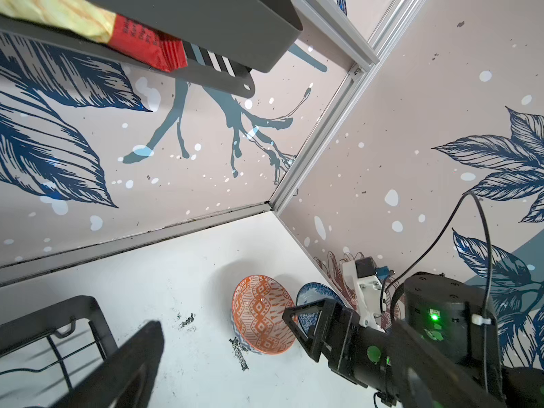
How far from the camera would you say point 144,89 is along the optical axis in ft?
0.929

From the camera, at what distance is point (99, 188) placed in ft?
1.092

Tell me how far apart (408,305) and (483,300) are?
59 mm

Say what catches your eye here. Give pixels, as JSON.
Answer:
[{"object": "blue-white floral bowl", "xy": [316, 294]}]

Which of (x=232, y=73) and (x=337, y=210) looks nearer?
(x=232, y=73)

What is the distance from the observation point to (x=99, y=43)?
10.7 cm

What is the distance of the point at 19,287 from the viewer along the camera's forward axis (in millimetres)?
285

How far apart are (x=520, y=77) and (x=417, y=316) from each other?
0.419m

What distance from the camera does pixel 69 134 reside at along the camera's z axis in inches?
10.46

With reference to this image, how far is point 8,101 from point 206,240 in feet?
1.063

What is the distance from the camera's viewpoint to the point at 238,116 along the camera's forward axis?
410 millimetres

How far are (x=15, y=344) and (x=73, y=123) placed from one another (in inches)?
8.69

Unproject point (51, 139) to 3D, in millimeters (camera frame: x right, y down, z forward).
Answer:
(-248, -68, 258)

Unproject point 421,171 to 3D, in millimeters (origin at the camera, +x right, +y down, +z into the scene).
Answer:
(309, -63, 470)

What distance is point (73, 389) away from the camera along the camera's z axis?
0.064 m

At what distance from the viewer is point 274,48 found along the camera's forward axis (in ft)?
0.502

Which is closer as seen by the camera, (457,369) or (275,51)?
(457,369)

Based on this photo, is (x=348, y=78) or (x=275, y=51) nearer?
(x=275, y=51)
